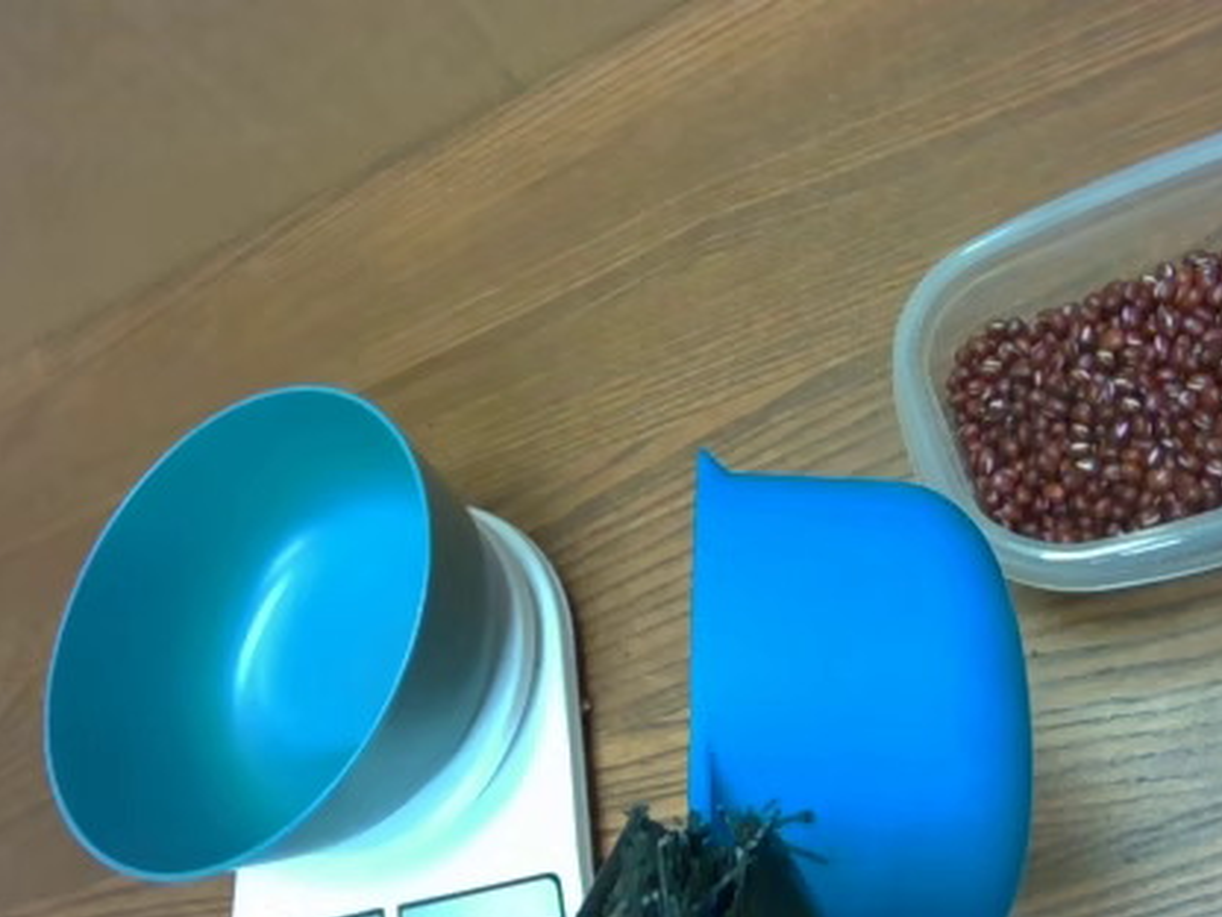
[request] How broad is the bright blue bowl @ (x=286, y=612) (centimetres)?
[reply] about 16.6 cm
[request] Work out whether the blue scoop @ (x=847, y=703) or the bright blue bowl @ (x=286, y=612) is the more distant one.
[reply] the bright blue bowl
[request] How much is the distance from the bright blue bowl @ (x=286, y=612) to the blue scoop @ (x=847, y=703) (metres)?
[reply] about 0.348 m
